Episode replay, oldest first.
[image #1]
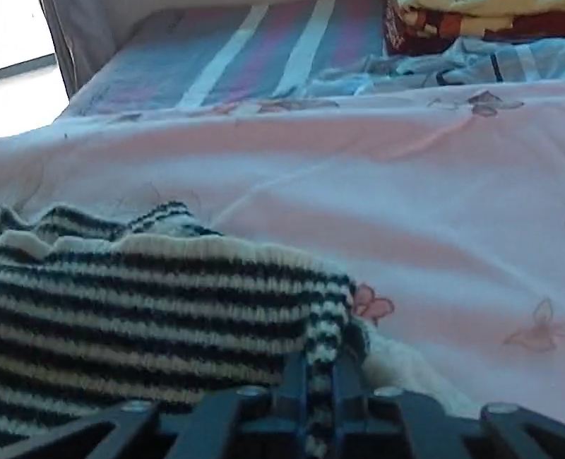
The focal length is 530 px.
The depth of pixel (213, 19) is 157.4 centimeters.
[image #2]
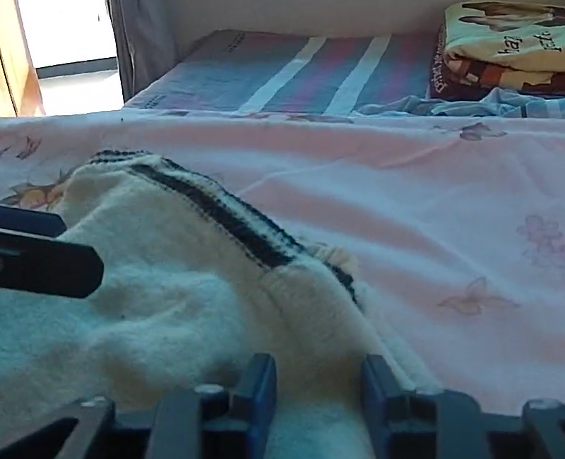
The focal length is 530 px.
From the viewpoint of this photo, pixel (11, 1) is 227.4 centimeters away.
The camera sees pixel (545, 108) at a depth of 77.4 centimeters.
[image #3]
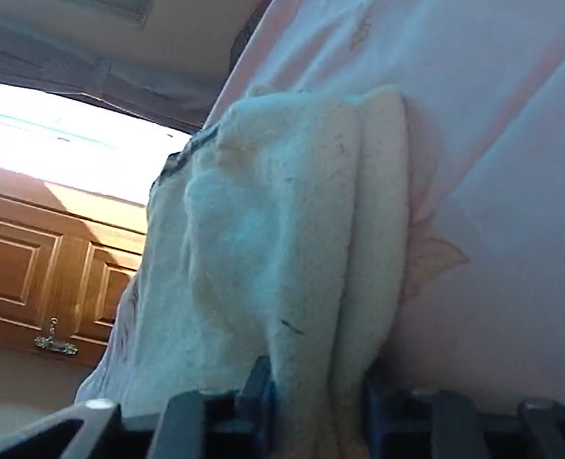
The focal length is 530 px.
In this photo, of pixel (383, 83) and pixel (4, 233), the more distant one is pixel (4, 233).
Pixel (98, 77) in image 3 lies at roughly 190.9 centimeters from the camera.
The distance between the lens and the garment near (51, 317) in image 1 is 17.6 centimeters.
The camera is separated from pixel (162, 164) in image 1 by 28.1 centimeters.
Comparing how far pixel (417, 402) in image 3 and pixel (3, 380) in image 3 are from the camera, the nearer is pixel (417, 402) in image 3.
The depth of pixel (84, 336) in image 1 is 17.1 centimeters.
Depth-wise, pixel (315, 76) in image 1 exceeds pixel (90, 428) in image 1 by 94.4 centimeters.
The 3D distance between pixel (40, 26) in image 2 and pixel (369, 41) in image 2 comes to 200.9 centimeters.
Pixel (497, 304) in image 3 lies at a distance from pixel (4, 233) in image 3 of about 275.3 centimeters.
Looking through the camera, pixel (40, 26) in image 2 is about 261.7 centimeters away.
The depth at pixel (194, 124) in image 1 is 29.9 centimeters.
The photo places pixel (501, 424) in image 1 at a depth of 7.9 centimeters.
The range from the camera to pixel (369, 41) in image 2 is 162.3 centimeters.
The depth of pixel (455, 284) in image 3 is 13.6 centimeters.
